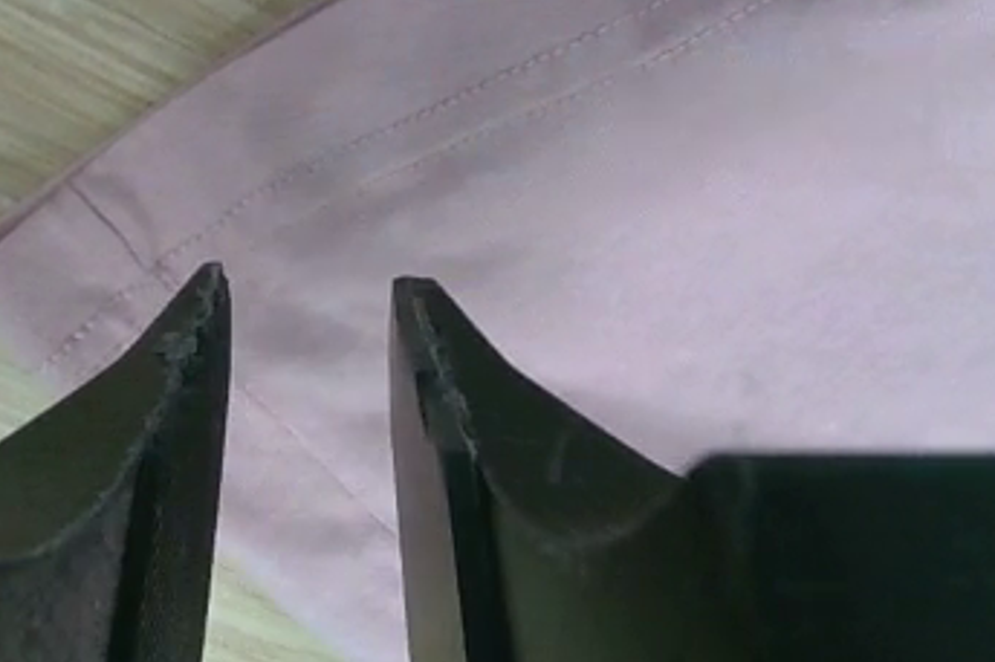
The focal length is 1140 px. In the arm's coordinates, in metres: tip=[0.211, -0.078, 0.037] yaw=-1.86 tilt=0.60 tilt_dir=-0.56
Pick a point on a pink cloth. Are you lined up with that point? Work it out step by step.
Pink cloth: pixel (779, 180)
Spot straight below the gripper: (284, 230)
Error right in the image ≈ 0.082 m
Error up in the image ≈ 0.004 m
Image right, in the arm's axes = (cos(yaw), sin(yaw)) = (cos(-1.86), sin(-1.86)) = (-0.285, -0.958)
Image up, in the arm's axes = (-sin(yaw), cos(yaw)) = (0.958, -0.285)
Move = error right × image right + error up × image up = 0.082 × (-0.285, -0.958) + 0.004 × (0.958, -0.285) = (-0.020, -0.080) m
Target = tip + move = (0.211, -0.078) + (-0.020, -0.080) = (0.191, -0.158) m
Length of the move = √((-0.020)² + (-0.080)²) = 0.082 m
Lined up (within 0.02 m)? 0.082 ≥ 0.02, so no
